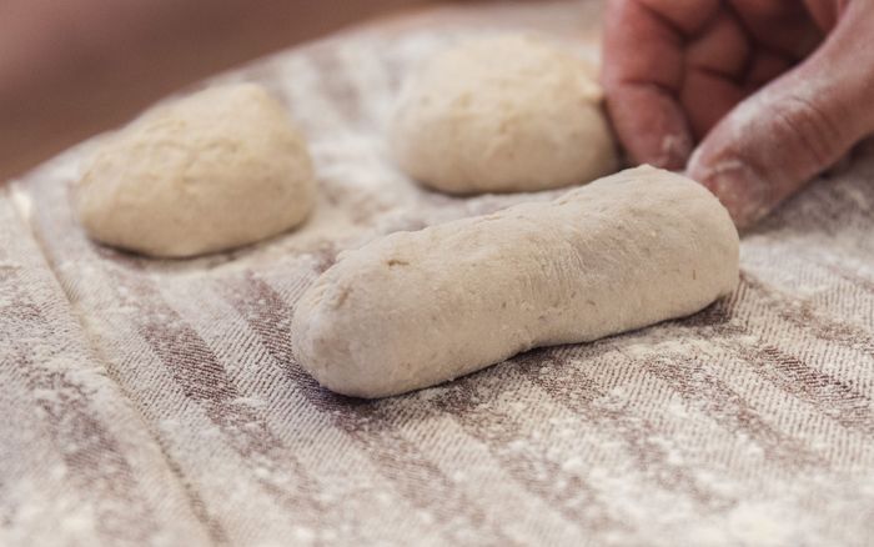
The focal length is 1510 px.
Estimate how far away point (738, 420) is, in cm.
36.5
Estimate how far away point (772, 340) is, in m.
0.40
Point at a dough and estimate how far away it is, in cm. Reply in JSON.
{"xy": [517, 282], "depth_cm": 38.0}
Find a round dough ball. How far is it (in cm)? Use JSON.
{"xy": [200, 176], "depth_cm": 44.8}
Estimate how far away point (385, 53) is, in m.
0.60
